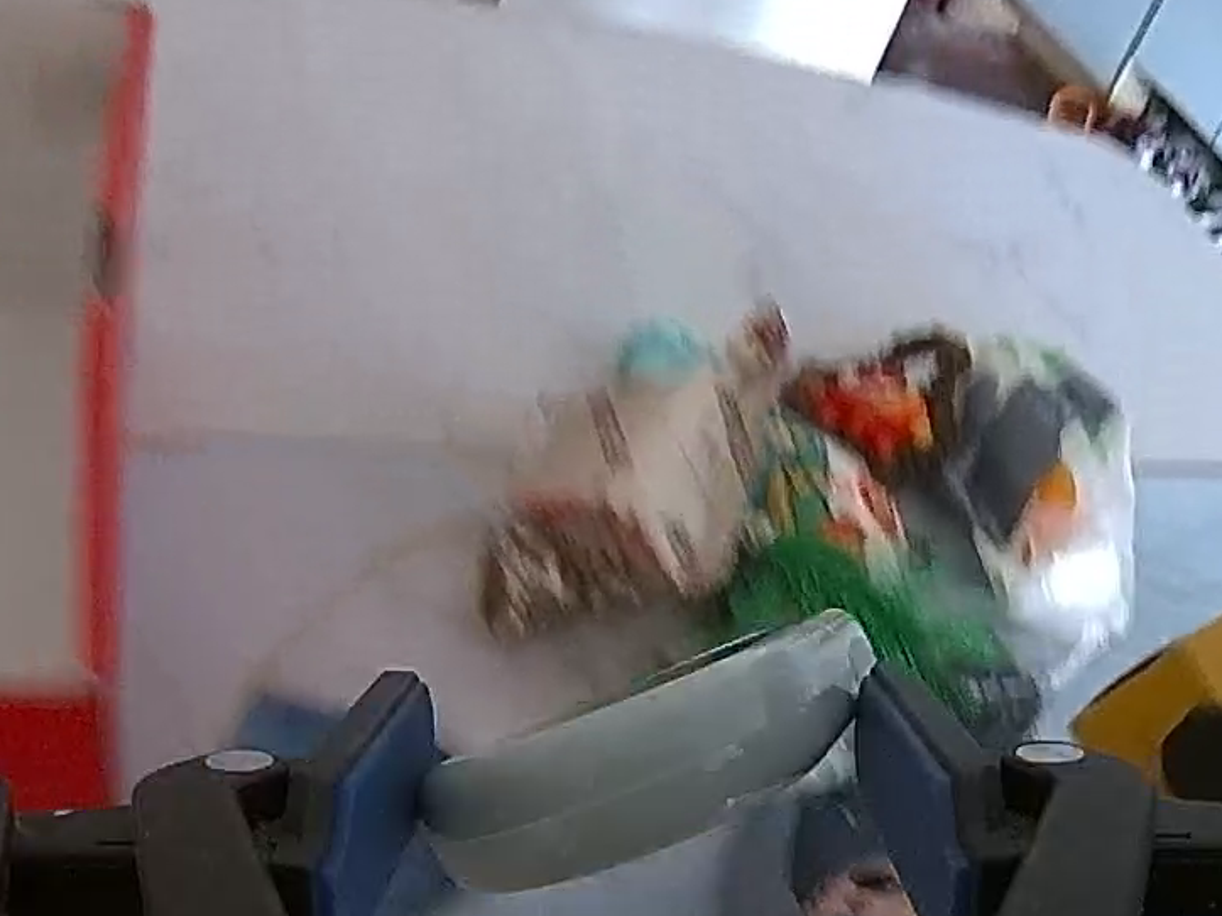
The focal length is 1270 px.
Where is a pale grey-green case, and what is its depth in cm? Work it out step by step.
Pixel: (658, 763)
Edges: (434, 853), (866, 680)
Span in pixels = sqrt((866 - 434)^2 + (853 - 680)^2) = 465 px
True span ≈ 5.0 cm
Distance = focal length * true span / span in pixels = 1270 * 5.0 / 465 = 13.7 cm
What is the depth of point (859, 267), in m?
0.53
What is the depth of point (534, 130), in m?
0.53
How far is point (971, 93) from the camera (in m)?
2.75
